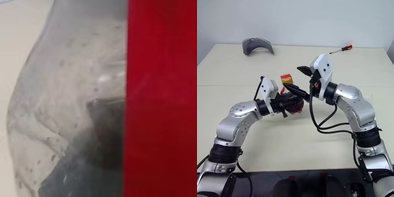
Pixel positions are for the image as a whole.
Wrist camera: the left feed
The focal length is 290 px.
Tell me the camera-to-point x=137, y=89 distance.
6.3 centimetres
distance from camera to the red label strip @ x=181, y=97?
6.3 centimetres
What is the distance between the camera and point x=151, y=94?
6.3 centimetres
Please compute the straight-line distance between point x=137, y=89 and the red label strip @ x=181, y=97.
1.0 centimetres
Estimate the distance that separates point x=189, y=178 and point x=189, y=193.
0.3 centimetres
